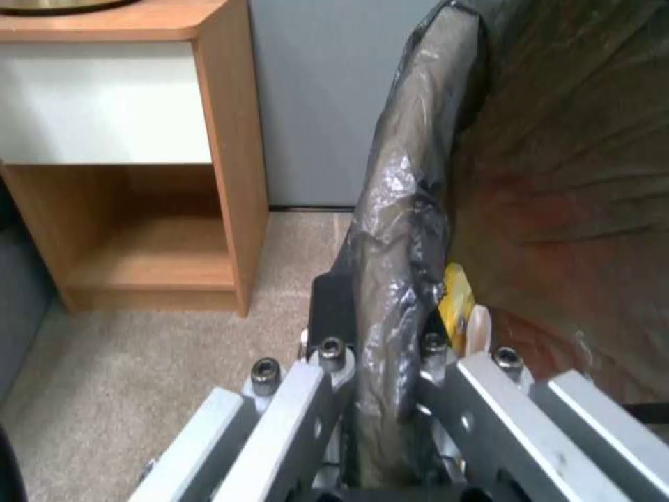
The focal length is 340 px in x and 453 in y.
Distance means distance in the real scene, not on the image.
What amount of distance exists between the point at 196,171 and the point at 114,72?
1.382 feet

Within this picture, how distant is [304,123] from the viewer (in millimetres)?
851

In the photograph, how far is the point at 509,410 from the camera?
0.07 meters

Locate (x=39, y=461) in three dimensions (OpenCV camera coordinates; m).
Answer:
(-0.466, 0.248, 0.539)

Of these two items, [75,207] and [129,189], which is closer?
[75,207]

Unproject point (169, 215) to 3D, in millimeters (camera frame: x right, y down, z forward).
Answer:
(-404, -74, 846)

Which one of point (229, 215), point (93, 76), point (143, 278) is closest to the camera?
point (93, 76)

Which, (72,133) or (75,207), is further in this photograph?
(75,207)

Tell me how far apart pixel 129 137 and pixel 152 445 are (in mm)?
380

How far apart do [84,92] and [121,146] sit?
7.3 centimetres

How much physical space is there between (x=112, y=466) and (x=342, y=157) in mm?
682

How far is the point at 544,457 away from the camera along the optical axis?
65 mm

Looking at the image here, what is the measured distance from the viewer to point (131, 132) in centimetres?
53.7

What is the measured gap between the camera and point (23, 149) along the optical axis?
55.7 cm

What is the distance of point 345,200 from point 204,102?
50.0 cm

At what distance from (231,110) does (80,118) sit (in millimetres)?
234

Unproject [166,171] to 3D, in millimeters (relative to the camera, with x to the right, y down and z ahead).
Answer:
(-443, -167, 907)

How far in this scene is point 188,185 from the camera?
926 millimetres

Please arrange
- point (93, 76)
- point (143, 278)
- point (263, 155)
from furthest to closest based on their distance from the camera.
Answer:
point (263, 155) → point (143, 278) → point (93, 76)

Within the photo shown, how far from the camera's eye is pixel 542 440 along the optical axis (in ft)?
0.22

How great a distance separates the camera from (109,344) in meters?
0.68

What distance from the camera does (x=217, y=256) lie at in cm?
75.5

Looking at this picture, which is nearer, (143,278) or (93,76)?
(93,76)
